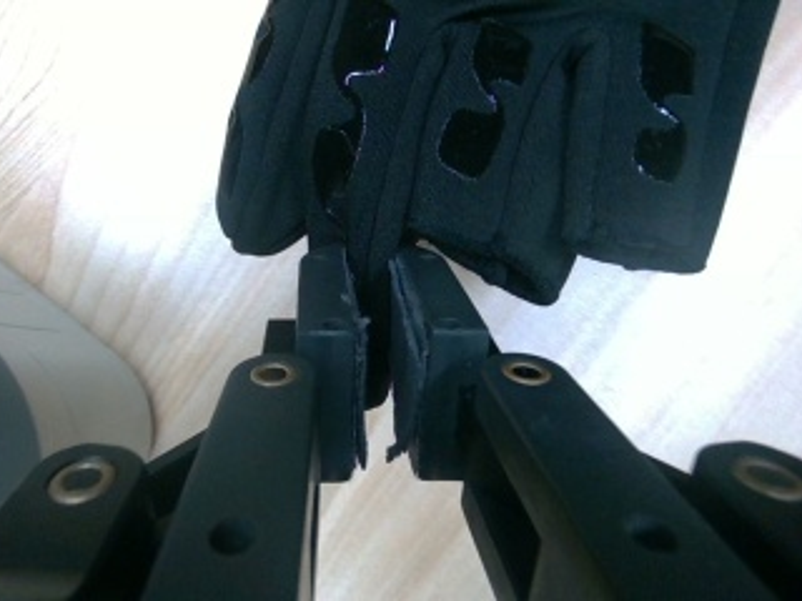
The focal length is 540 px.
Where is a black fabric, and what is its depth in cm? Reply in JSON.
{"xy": [510, 131], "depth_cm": 8.6}
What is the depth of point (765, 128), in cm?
16.1
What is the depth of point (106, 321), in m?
0.174
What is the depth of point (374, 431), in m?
0.165
